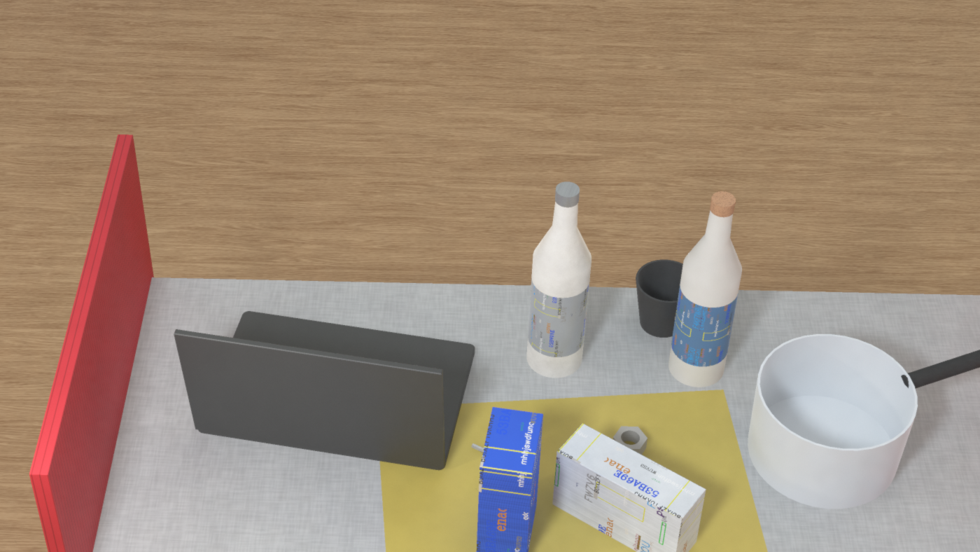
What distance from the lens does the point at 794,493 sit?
83.31 inches

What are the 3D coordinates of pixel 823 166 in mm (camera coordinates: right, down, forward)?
(714, -234, 3590)

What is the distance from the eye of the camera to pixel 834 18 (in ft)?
13.12

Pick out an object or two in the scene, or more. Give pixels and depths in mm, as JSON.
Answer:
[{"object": "bottle", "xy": [559, 291], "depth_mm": 2159}, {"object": "box", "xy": [626, 494], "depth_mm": 2003}]

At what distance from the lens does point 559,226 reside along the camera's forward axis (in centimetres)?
211.5

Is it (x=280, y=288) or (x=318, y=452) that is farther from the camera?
(x=280, y=288)

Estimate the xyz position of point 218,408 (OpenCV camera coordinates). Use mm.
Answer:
(-343, 168, 2123)

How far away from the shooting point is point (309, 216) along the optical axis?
342.4cm

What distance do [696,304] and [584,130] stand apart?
60.38 inches

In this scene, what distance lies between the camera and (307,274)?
329.6 centimetres

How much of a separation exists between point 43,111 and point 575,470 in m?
2.02

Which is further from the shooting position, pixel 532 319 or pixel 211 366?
pixel 532 319

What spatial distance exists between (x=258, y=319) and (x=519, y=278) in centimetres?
106.1

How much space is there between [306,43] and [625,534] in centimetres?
208.5

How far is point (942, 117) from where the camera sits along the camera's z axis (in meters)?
3.73

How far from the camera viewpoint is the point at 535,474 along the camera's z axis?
6.554 ft

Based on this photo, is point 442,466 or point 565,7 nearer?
point 442,466

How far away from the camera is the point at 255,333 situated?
2.30 metres
